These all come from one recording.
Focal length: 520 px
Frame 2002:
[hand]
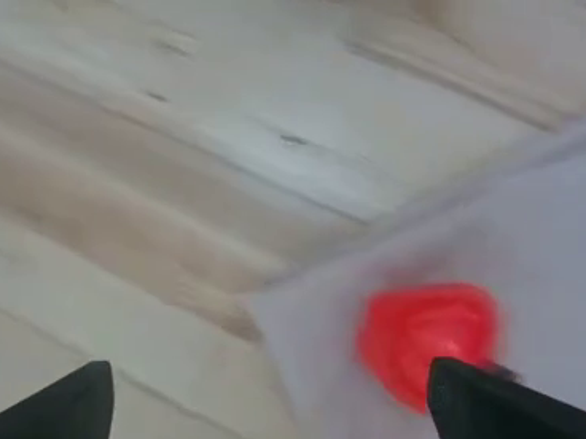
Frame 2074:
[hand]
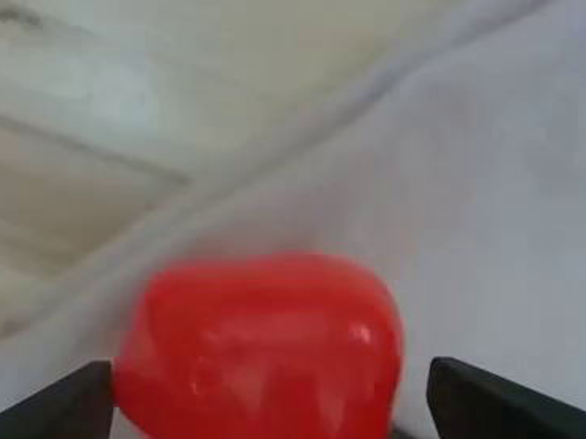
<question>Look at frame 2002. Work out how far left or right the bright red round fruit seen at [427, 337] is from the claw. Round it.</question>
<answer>Right 3 inches.</answer>
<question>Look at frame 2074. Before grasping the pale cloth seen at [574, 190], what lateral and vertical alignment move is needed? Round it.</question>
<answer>Right 3 inches, then up 1 inch.</answer>
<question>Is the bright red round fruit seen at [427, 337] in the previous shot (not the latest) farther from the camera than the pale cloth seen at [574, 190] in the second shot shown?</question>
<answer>Yes.</answer>
